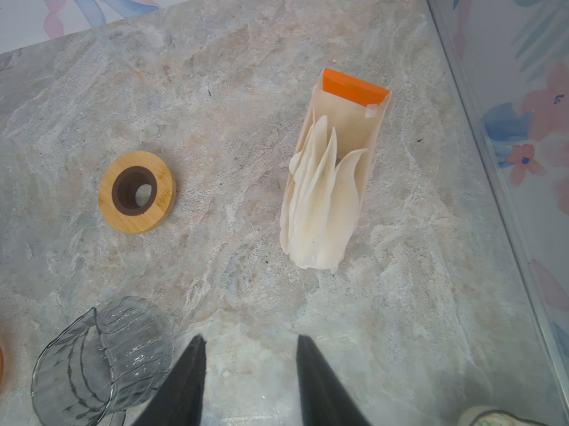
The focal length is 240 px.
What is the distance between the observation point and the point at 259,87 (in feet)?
1.095

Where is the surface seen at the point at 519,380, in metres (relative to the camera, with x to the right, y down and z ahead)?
(0.237, 0.160, 0.283)

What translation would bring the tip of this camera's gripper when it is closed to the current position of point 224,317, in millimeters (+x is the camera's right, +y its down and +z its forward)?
(-59, 68, 188)

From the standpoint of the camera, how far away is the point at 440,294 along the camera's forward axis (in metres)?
0.294

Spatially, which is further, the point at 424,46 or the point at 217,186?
the point at 424,46

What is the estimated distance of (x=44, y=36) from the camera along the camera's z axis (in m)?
0.343

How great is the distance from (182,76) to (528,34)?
42.0 cm

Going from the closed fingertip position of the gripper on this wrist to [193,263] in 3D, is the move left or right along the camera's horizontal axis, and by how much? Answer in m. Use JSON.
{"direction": "left", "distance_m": 0.102}

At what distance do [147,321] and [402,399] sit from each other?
0.288m

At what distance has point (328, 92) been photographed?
198mm

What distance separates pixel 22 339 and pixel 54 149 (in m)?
0.249

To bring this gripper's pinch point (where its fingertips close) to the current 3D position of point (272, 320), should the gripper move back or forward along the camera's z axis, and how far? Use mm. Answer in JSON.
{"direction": "forward", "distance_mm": 190}

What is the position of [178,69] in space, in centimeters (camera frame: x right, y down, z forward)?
(-15.9, -20.1, 33.6)

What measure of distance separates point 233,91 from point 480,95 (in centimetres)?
34.8

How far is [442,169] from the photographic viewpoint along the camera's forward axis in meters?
0.319

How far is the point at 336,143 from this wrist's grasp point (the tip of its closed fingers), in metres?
0.156

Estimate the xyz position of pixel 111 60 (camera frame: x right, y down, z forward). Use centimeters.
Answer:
(-26.9, -22.4, 33.7)

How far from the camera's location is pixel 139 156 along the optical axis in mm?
285

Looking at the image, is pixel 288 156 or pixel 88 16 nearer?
pixel 288 156

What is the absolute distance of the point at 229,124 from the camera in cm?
32.4

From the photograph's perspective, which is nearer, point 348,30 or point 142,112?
point 142,112

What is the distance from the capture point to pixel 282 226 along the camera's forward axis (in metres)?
0.242

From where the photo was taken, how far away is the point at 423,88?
1.104 feet

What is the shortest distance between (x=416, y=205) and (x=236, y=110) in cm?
25.7

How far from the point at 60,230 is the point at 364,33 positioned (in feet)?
1.622
